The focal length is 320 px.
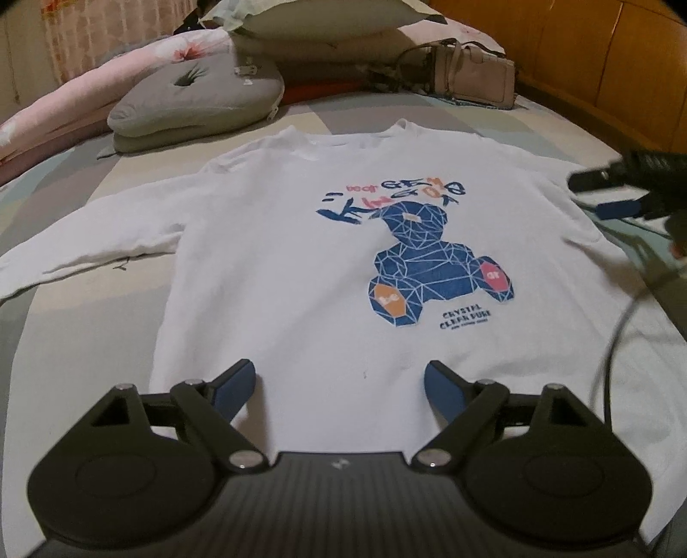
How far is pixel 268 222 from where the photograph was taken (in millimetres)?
257

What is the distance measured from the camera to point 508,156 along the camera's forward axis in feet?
1.185

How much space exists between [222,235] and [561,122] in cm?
84.7

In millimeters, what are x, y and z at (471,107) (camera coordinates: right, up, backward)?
(278, 390, -561)

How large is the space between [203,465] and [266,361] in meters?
0.115

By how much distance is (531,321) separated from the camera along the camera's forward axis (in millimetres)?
184

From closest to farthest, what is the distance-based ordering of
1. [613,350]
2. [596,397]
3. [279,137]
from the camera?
1. [596,397]
2. [613,350]
3. [279,137]

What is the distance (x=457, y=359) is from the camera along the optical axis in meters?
0.168

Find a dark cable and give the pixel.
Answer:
(616, 335)

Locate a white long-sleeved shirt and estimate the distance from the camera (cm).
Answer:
(300, 256), 22.6 cm

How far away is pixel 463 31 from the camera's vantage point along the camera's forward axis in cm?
65.9

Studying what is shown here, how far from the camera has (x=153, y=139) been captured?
0.401 meters

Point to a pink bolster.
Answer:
[85, 99]

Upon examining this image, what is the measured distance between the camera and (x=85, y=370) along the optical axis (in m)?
0.158

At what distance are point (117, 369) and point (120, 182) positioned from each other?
0.315 m

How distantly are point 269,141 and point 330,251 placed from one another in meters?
0.218

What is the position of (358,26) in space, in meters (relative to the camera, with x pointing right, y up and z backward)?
(0.036, 0.546, -0.494)

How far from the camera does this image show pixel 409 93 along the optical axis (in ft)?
1.960

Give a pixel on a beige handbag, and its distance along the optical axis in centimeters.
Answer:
(472, 77), 56.7 centimeters

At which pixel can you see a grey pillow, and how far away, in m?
(193, 99), 0.389 m

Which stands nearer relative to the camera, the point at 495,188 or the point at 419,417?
the point at 419,417

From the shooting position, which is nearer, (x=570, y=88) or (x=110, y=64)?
(x=110, y=64)
